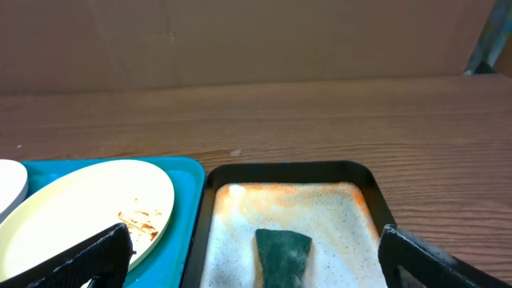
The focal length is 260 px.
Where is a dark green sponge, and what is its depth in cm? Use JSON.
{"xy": [283, 245], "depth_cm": 23.5}
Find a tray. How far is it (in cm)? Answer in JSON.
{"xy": [157, 273], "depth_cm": 24.9}
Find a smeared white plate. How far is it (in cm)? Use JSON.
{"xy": [116, 191], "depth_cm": 34.3}
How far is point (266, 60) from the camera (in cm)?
58.4
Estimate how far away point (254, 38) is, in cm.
55.6
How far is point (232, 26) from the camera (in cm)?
54.2
